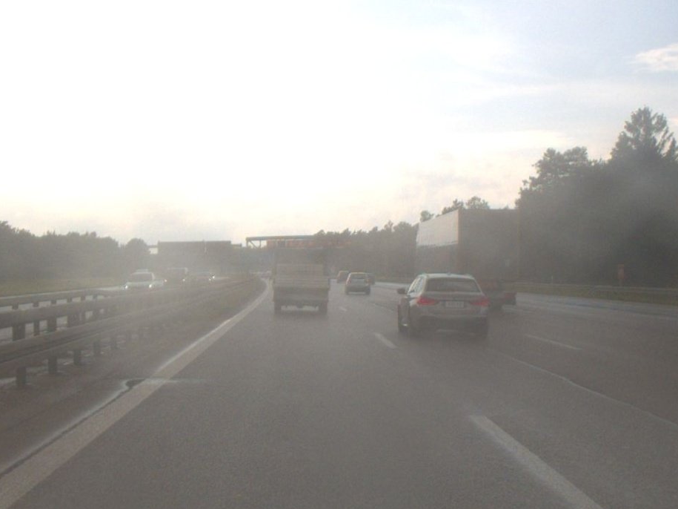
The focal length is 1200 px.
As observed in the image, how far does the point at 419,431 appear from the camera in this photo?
11.5m

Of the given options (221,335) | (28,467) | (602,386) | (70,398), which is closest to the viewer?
(28,467)

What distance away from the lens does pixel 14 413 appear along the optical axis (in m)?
12.9

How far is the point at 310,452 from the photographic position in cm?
1012

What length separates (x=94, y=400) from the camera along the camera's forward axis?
1439 centimetres

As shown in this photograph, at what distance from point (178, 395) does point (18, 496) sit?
6.34m

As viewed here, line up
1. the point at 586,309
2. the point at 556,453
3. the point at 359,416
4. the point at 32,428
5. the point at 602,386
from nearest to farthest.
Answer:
the point at 556,453
the point at 32,428
the point at 359,416
the point at 602,386
the point at 586,309

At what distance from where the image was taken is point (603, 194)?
4769 cm

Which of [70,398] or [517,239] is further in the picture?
[517,239]

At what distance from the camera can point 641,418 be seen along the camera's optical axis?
12.9m

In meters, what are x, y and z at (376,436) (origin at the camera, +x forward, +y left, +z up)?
(11.19, -0.35, -1.63)

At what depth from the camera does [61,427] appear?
1198 centimetres

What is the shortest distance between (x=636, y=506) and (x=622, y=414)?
17.9ft

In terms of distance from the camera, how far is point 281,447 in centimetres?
1035

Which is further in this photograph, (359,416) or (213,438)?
(359,416)

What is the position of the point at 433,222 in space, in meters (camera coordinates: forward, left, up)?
(48.39, -3.82, 1.22)

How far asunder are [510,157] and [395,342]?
2365 centimetres

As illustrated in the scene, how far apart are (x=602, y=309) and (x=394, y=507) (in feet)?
136

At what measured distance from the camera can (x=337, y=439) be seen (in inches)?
433

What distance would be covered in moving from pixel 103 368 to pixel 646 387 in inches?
324

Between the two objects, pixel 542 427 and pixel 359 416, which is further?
pixel 359 416

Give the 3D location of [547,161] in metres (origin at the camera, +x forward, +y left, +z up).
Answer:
(48.06, -8.36, 3.54)

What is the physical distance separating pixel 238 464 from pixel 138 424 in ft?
8.51
